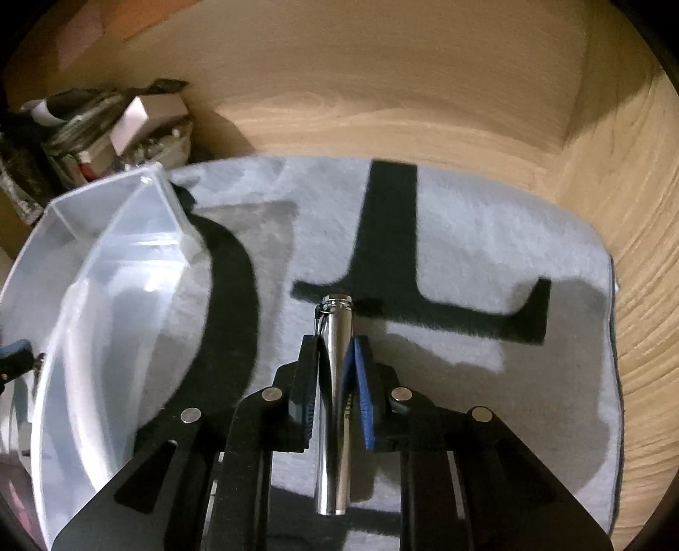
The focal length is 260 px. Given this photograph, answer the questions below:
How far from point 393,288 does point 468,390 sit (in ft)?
0.241

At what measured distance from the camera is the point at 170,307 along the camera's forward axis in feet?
0.490

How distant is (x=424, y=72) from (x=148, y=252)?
0.949ft

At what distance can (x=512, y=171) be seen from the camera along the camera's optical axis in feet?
0.750

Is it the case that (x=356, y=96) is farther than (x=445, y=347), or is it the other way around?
(x=356, y=96)

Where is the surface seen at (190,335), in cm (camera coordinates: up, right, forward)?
(-3.4, -8.5, 13.8)

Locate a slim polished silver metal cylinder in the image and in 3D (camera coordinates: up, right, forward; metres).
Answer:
(335, 382), at (-0.041, 0.001, 0.100)

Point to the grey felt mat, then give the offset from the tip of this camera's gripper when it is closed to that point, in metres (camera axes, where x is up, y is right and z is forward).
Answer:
(467, 221), offset (0.080, 0.099, 0.042)

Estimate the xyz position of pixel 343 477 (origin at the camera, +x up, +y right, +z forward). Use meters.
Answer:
(-0.081, 0.004, 0.085)

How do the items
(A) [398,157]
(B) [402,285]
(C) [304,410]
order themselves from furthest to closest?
(A) [398,157], (B) [402,285], (C) [304,410]

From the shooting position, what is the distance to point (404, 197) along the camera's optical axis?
0.190 meters

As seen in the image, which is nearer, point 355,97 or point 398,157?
point 355,97

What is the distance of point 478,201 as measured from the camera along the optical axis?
0.577 ft

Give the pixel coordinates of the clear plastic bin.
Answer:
[85,263]

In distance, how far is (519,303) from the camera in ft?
0.453

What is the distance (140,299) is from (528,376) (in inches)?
10.25

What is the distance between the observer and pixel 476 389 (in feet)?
0.373

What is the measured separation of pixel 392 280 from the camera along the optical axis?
0.504 feet

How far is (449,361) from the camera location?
12.4 cm

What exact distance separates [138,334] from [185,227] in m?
0.081
